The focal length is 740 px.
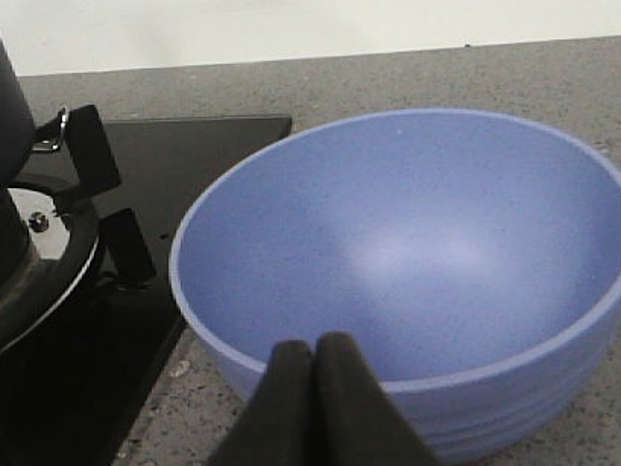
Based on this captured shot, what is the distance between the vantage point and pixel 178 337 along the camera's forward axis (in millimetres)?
320

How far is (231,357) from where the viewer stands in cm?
20.2

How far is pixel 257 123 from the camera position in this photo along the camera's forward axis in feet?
1.521

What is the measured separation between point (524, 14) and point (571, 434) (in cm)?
35.4

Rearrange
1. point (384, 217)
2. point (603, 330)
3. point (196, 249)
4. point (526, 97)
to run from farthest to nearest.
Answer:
point (526, 97) > point (384, 217) > point (196, 249) > point (603, 330)

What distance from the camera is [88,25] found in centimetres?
59.2

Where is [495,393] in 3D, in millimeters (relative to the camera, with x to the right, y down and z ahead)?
(46, 40, 189)

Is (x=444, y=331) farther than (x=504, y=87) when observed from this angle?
No

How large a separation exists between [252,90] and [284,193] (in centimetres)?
24.1

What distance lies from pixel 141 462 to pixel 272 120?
0.812 ft

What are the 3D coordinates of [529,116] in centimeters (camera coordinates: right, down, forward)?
(12.6, -6.7, 42.3)

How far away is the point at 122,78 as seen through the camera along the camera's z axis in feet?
1.899

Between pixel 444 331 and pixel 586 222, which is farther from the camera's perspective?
pixel 444 331

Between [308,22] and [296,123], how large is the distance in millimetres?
125

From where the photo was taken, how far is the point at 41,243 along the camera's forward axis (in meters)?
0.374

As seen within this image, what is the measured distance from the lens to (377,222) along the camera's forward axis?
1.025 ft

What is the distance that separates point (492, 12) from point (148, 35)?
0.878 feet

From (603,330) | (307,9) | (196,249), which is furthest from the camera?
(307,9)

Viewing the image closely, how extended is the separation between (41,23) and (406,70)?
305 millimetres

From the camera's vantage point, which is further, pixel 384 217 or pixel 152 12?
pixel 152 12

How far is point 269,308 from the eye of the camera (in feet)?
0.916

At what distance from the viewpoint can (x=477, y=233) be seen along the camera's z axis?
1.000 feet

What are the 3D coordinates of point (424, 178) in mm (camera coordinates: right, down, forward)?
(47, -23, 305)
